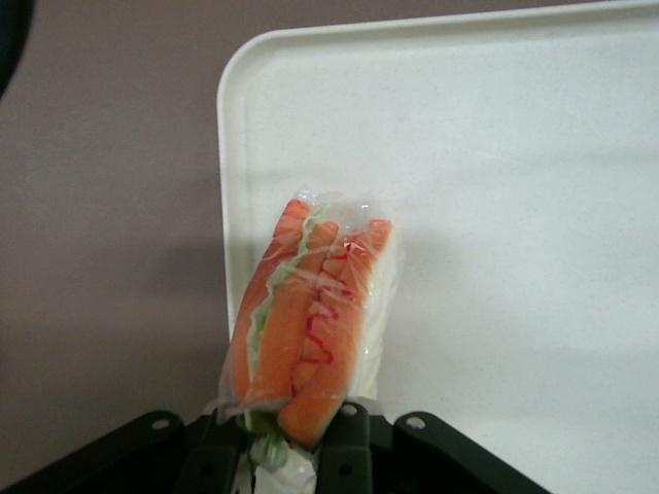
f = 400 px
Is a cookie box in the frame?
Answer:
No
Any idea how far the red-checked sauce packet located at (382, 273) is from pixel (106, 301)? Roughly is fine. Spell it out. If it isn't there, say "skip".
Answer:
skip
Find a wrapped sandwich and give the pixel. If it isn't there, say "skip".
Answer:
(310, 329)
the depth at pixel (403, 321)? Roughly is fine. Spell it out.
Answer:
Twenty-two centimetres
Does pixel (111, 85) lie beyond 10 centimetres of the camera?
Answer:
Yes
